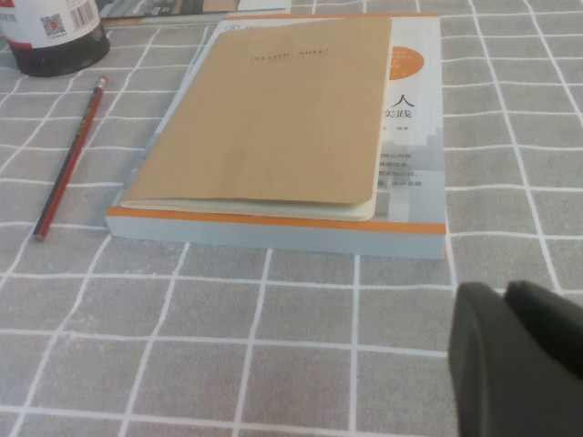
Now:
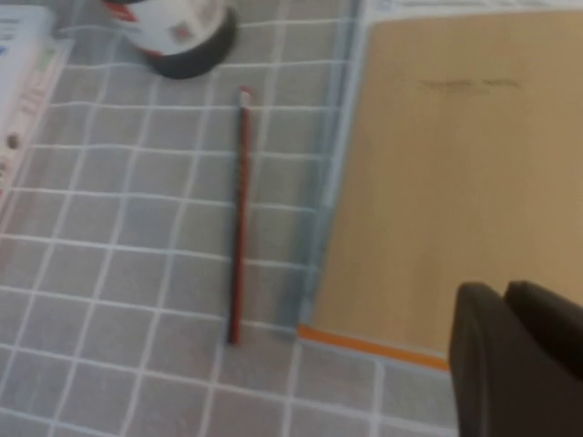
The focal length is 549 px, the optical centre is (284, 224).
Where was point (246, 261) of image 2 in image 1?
[70, 184]
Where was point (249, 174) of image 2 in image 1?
[92, 129]
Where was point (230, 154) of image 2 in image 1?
[77, 118]
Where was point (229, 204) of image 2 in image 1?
[65, 149]
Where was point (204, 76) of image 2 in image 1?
[69, 75]
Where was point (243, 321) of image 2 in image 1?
[55, 224]
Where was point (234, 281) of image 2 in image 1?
[54, 194]
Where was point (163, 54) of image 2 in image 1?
[33, 47]
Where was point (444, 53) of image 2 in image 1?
[270, 42]
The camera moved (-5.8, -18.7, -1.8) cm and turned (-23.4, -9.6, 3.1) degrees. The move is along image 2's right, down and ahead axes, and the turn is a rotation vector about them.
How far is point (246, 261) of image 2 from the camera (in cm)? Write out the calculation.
In image 1: (70, 184)
Lens distortion: small
Without the rotation = (70, 184) rotated by (23.4, 9.6, -3.1) degrees = (145, -43)
Disparity in y = -43 - 261 = -304 px
Pixels from centre = -43 - 224 = -267 px
Depth = (focal length × move down - pixels from centre × move ahead) / disparity = (549 × (-18.7) - (-267) × (-1.8)) / (-304) = (-10266.3 - 480.6) / (-304) = -10746.9 / (-304) = 35.4 cm
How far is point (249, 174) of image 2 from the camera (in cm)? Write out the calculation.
In image 1: (92, 129)
Lens distortion: small
Without the rotation = (92, 129) rotated by (23.4, 9.6, -3.1) degrees = (157, -114)
Disparity in y = -114 - 174 = -288 px
Pixels from centre = -114 - 224 = -338 px
Depth = (focal length × move down - pixels from centre × move ahead) / disparity = (549 × (-18.7) - (-338) × (-1.8)) / (-288) = (-10266.3 - 608.4) / (-288) = -10874.7 / (-288) = 37.8 cm
